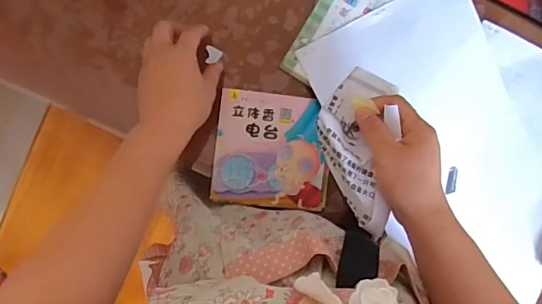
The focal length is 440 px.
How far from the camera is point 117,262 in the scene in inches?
13.96

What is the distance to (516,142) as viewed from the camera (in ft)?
1.825

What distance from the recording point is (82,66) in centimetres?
51.6

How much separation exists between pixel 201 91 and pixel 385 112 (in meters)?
0.175

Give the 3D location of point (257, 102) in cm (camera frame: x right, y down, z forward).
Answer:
(-1.6, -5.8, 51.9)

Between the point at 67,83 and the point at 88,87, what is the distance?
0.024 metres

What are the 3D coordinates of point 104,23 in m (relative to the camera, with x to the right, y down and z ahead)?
(-0.194, -0.150, 0.517)

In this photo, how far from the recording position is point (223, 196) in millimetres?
515

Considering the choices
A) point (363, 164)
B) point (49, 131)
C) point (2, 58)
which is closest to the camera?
point (363, 164)

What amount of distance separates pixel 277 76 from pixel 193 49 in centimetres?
12.4

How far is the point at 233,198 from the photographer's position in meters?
0.516

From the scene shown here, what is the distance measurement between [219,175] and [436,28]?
1.006 feet

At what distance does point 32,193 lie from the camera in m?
0.826

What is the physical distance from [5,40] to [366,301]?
49.0cm

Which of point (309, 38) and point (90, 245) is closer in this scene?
point (90, 245)

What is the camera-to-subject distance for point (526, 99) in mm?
550

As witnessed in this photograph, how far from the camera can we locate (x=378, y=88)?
43.0 cm

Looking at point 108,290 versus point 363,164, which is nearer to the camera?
point 108,290

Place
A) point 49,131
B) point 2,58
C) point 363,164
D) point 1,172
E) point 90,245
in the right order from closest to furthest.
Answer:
point 90,245 < point 363,164 < point 2,58 < point 49,131 < point 1,172

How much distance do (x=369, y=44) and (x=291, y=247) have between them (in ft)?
0.879

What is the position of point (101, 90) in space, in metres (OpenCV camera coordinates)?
(-0.196, -0.072, 0.514)

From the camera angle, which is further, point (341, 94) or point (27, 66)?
point (27, 66)

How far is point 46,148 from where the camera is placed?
32.72 inches
